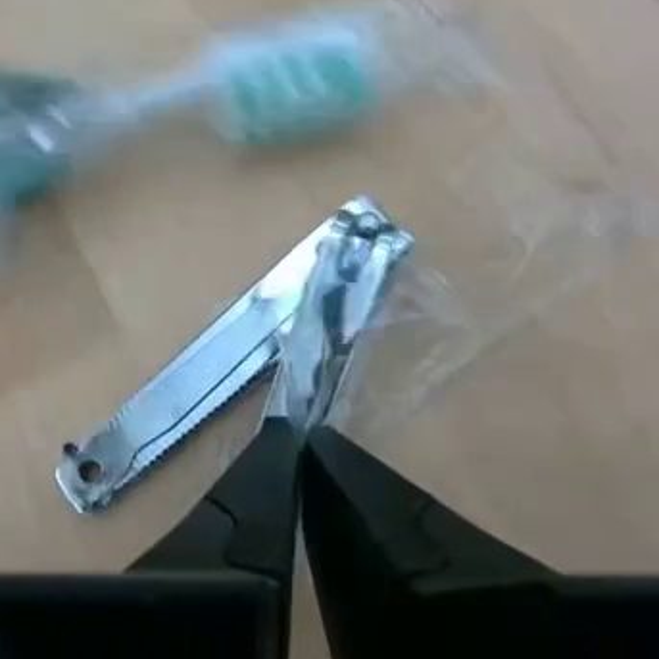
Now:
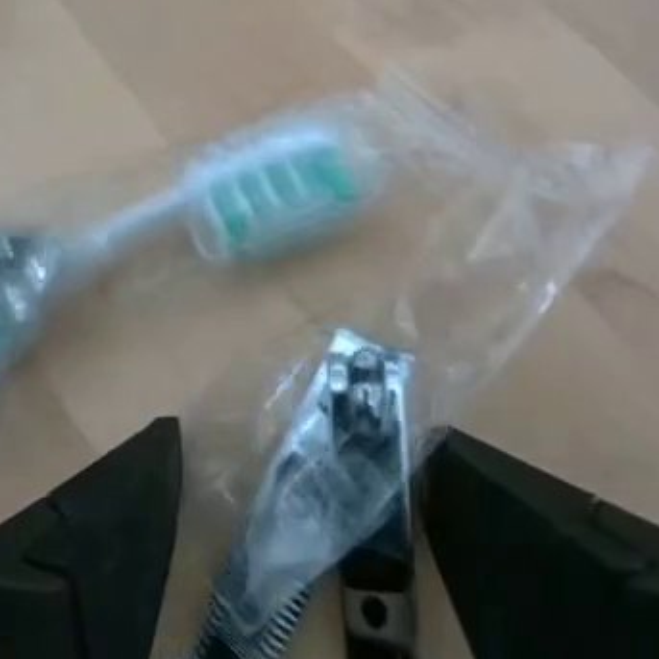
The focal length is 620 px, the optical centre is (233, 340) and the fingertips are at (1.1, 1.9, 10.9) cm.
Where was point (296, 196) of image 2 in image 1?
[312, 87]
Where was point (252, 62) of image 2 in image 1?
out of view
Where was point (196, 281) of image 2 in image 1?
[210, 158]
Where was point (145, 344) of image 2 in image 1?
[158, 208]
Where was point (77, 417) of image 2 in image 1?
[92, 261]
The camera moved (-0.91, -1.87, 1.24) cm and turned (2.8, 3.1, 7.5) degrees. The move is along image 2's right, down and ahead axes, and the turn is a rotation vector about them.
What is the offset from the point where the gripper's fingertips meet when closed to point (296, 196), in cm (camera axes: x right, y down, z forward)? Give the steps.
In image 1: (312, 87)
Lens distortion: small
With the camera's turn undone = (312, 87) rotated by (-2.8, -3.1, -7.5) degrees = (246, 117)
Shift in y = 117 - 196 = -79 px
Pixels from centre = 117 - 340 = -223 px
Depth = (focal length · move down - pixels from centre · move ahead) / shift = (620 · (-1.87) - (-223) · 1.24) / (-79) = (-1159.4 - (-276.52)) / (-79) = -882.88 / (-79) = 11.2 cm
Right of the camera = (x - centre x) · depth / focal length = (296 - 233) · 11.2 / 620 = 1.1 cm
Down from the camera = (y - centre y) · depth / focal length = (196 - 340) · 11.2 / 620 = -2.6 cm
Offset = (right, down, depth) - fingertips = (1.1, -2.6, 11.2) - (1.1, 1.9, 10.9) = (0.0, -4.5, 0.3) cm
Would the fingertips close on that exact spot? no
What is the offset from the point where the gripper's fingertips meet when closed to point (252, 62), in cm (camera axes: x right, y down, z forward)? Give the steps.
In image 1: out of view, so can't triangulate
Estimated depth ≈ 12.2 cm
Right of the camera = (x - centre x) · depth / focal length = (252 - 233) · 12.2 / 620 = 0.4 cm
Down from the camera = (y - centre y) · depth / focal length = (62 - 340) · 12.2 / 620 = -5.5 cm
Offset = (right, down, depth) - fingertips = (0.4, -5.5, 12.2) - (1.1, 1.9, 10.9) = (-0.7, -7.4, 1.3) cm
Would the fingertips close on that exact spot? no
